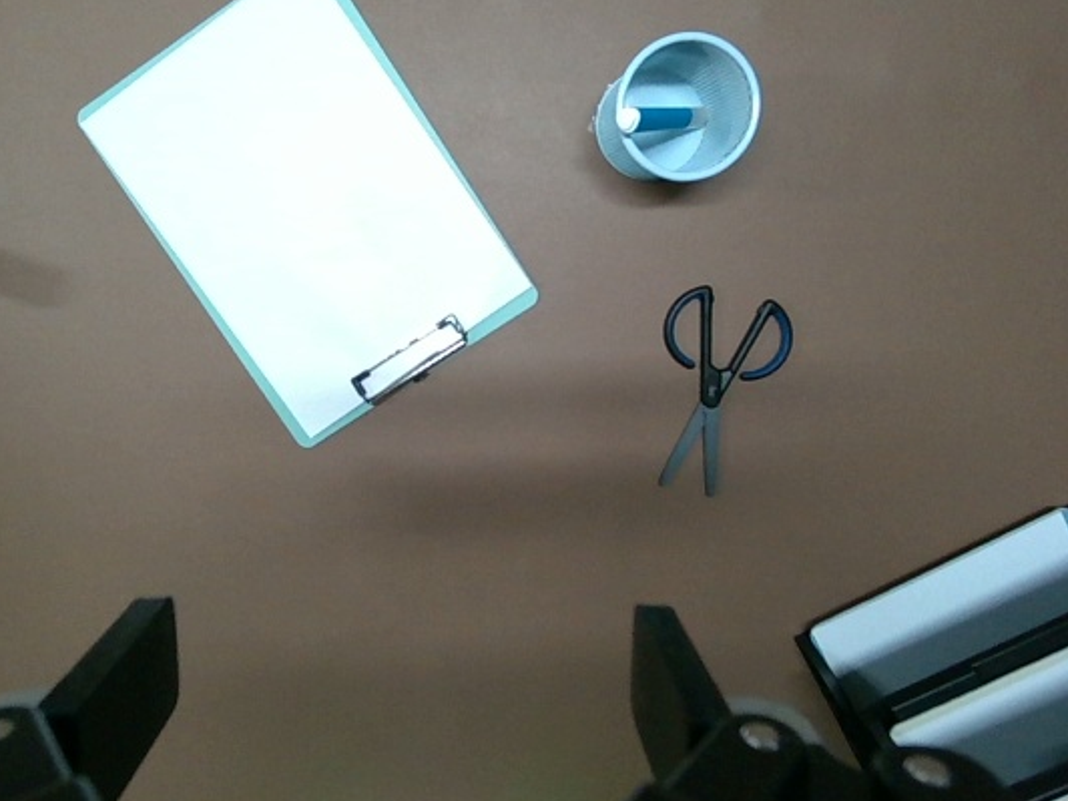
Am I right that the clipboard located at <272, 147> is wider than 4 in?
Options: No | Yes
Yes
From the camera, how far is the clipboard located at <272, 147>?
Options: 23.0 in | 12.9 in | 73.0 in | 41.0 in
23.0 in
